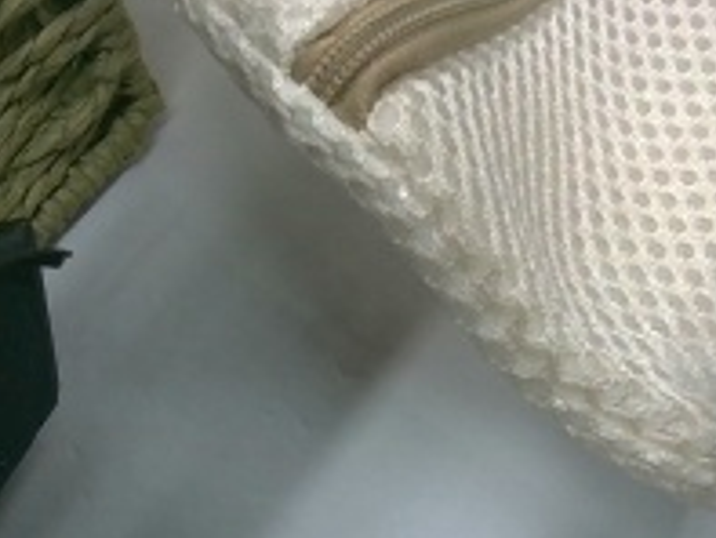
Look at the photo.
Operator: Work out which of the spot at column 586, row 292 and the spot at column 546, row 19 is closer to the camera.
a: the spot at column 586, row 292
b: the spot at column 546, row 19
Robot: a: the spot at column 586, row 292
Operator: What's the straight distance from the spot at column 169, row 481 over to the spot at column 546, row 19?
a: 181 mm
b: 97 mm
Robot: b: 97 mm
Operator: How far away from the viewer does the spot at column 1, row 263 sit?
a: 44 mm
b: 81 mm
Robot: b: 81 mm
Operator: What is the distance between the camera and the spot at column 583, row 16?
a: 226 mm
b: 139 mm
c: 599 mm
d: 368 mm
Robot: b: 139 mm
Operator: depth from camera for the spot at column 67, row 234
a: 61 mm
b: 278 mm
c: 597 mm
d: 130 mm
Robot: d: 130 mm
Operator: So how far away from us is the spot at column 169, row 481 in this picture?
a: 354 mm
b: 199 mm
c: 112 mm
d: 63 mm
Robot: c: 112 mm
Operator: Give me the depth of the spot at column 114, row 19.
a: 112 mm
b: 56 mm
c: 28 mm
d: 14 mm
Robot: a: 112 mm
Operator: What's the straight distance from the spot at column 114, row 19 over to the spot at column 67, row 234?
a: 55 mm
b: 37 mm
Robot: b: 37 mm
